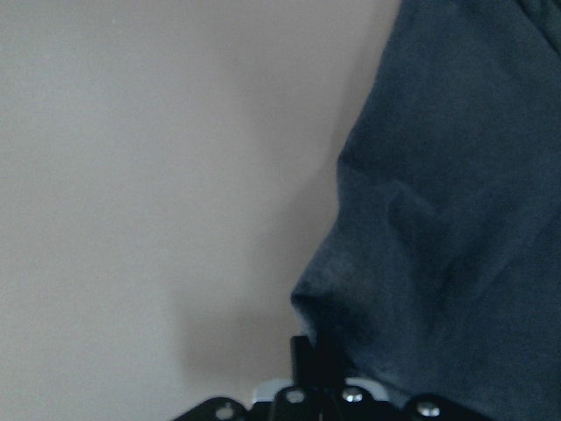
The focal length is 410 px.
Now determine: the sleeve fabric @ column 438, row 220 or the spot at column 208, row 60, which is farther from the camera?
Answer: the spot at column 208, row 60
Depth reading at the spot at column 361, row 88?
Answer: approx. 20 centimetres
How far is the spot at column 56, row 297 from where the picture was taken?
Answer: approx. 17 centimetres
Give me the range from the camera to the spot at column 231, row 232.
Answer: approx. 18 centimetres
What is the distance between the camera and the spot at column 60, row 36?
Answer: approx. 21 centimetres
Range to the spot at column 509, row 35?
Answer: approx. 20 centimetres
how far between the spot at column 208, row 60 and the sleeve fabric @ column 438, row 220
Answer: approx. 14 centimetres
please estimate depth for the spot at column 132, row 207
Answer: approx. 18 centimetres
